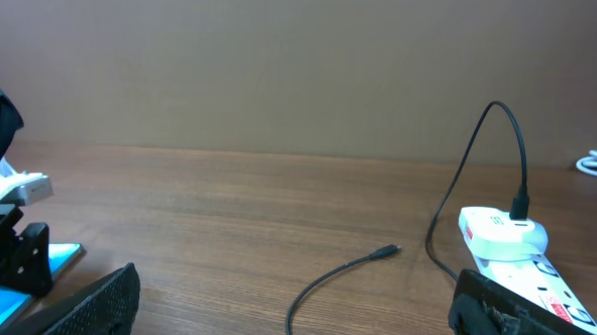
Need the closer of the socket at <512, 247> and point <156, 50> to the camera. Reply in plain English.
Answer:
Depth-wise, of the socket at <512, 247> and point <156, 50>, the nearer is the socket at <512, 247>.
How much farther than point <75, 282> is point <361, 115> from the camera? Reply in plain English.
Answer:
In this image, point <361, 115> is behind point <75, 282> by roughly 23.6 centimeters.
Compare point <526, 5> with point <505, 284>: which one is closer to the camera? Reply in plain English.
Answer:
Of point <505, 284> and point <526, 5>, the one nearer the lens is point <505, 284>.
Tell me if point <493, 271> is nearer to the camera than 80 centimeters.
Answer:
yep
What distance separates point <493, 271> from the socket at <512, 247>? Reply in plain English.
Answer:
Going straight from point <493, 271> to the socket at <512, 247> covers 3.0 centimeters.
